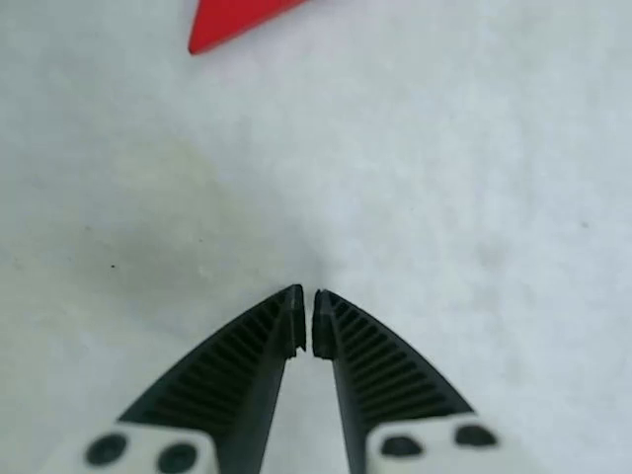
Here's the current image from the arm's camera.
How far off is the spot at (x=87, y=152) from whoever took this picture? 11.5 centimetres
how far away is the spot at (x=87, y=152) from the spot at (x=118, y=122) 1.2 centimetres
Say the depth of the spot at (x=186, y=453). 7.4 centimetres
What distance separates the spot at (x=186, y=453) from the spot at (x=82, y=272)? 8.1 centimetres
